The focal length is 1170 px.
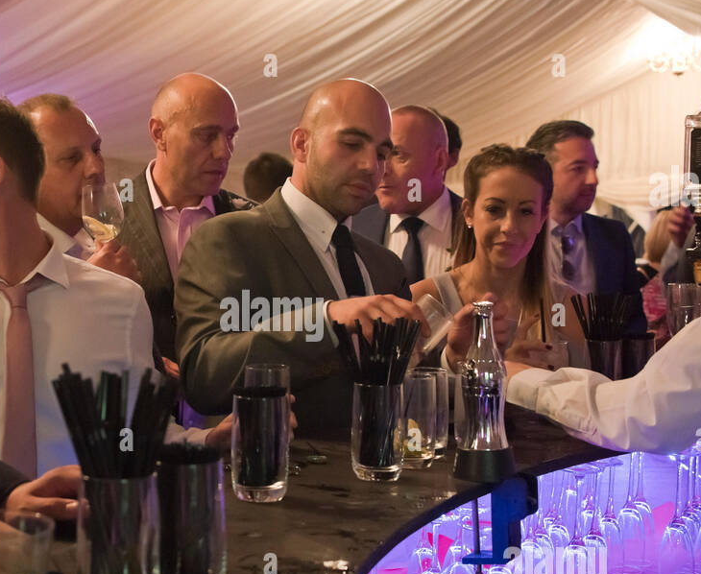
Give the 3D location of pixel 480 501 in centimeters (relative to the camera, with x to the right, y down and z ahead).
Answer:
(34, 56, 304)

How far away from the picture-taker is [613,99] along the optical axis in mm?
19156

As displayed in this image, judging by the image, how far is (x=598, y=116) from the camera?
1925 cm

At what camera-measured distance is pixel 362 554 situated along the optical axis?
1989mm

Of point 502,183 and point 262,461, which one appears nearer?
point 262,461

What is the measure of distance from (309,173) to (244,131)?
36.6ft

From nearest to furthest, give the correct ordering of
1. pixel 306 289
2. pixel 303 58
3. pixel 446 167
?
pixel 306 289, pixel 446 167, pixel 303 58

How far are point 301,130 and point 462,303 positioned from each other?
2.94 feet

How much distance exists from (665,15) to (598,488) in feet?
27.8

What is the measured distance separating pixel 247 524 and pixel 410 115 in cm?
393

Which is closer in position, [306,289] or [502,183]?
[306,289]

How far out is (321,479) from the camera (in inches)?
101

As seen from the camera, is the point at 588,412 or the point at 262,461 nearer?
the point at 262,461

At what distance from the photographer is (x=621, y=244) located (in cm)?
550

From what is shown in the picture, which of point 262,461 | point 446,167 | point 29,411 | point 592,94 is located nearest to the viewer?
point 262,461

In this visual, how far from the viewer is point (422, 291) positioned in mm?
4229

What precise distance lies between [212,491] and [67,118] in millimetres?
2895

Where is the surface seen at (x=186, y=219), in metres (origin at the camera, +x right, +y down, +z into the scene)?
(-0.64, -0.26, 4.54)

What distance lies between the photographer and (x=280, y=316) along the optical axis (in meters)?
3.24

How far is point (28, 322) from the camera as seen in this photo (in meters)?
2.83

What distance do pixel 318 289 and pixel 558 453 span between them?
89cm

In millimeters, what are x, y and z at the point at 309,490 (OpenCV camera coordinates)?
(-85, 428, 2439)

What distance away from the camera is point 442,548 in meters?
2.84
